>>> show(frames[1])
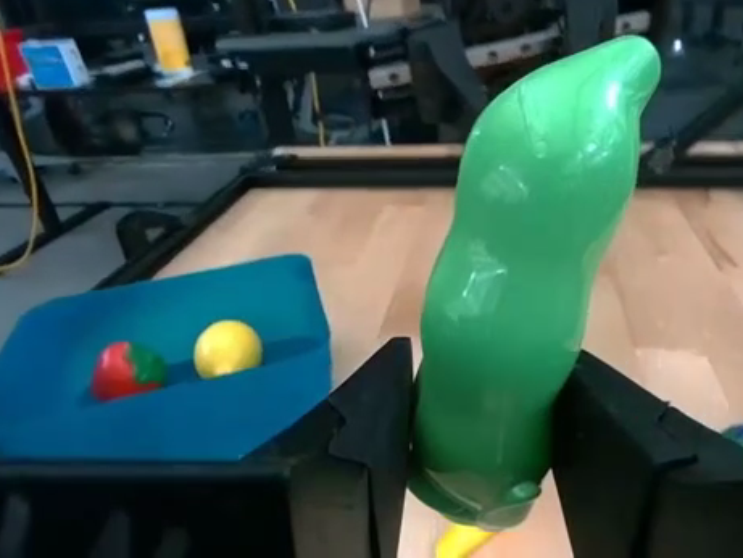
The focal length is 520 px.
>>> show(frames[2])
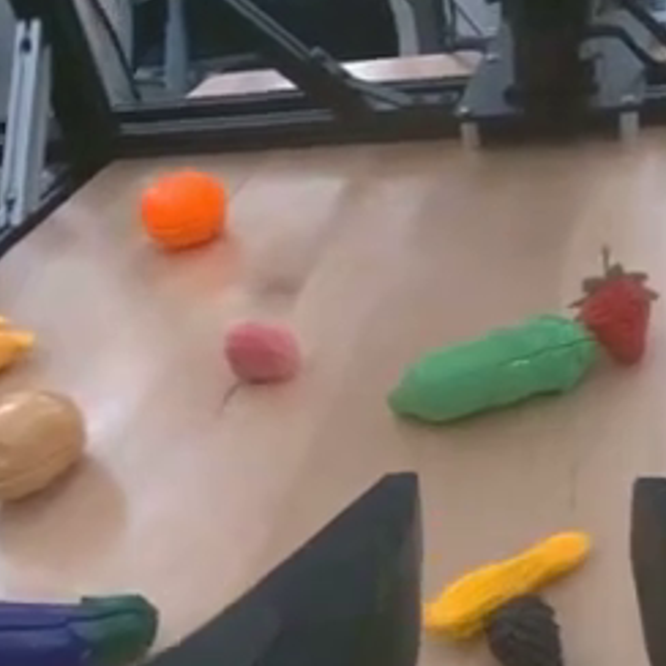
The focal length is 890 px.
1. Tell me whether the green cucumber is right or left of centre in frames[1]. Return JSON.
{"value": "right"}
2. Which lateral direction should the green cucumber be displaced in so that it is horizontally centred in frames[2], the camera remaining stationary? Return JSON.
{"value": "left"}
